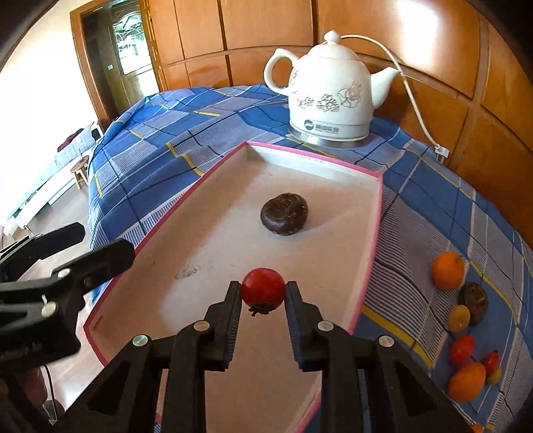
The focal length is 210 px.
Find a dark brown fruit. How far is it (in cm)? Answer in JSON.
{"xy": [283, 214], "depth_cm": 18.2}
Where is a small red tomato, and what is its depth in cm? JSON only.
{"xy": [263, 286], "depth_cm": 10.8}
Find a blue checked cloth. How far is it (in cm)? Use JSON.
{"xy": [130, 205], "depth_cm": 22.9}
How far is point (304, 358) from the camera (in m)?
0.063
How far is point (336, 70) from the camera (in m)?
0.210
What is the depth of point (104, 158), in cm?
39.9
